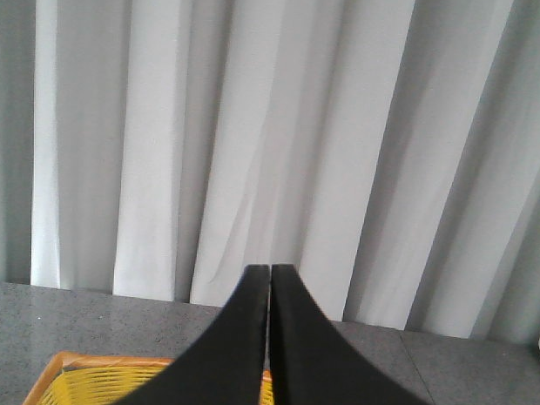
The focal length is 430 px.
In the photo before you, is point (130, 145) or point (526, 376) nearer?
point (130, 145)

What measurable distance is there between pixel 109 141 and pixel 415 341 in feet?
2.086

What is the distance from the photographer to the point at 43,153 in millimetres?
641

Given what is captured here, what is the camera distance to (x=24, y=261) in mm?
751

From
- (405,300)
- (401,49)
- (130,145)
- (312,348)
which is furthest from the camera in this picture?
(405,300)

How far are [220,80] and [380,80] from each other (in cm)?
23.8

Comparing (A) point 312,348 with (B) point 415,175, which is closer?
(A) point 312,348

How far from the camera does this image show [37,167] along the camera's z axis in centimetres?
65.3

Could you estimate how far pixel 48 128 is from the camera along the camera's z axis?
62.3cm

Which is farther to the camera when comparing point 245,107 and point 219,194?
point 219,194

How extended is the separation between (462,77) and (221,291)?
20.32 inches

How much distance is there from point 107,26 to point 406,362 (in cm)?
71.1

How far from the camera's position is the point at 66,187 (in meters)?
0.672

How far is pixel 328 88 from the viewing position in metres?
0.666

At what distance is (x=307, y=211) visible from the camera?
2.400ft

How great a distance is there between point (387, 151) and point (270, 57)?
24.6cm

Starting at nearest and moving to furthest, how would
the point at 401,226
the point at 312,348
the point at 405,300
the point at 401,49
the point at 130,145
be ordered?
the point at 312,348
the point at 401,49
the point at 130,145
the point at 401,226
the point at 405,300

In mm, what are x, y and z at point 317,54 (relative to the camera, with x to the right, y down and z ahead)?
(72, -225, 647)

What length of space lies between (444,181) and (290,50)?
12.59 inches

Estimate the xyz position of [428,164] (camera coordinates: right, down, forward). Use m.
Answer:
(0.253, -0.061, 0.683)

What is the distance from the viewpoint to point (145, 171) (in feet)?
2.171

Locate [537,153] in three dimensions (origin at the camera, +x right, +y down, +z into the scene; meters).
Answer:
(0.428, -0.078, 0.689)

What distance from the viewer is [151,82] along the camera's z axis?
60.9cm
